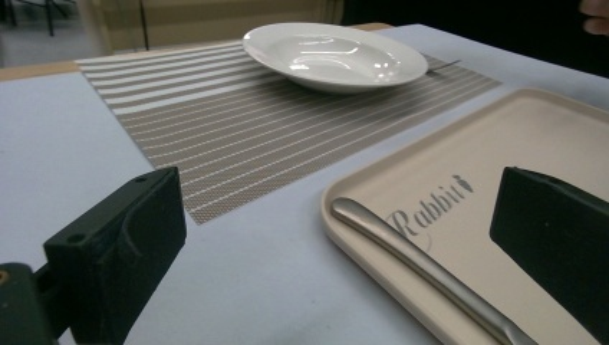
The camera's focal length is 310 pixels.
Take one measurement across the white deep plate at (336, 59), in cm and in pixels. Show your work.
Actual span ≈ 19.5 cm
Opposite edges: (245, 46), (424, 72)
Span in pixels = √((424 − 245)² + (72 − 46)²) = 181 px
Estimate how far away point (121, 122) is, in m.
0.257
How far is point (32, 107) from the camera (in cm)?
26.2
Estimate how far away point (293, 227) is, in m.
0.189
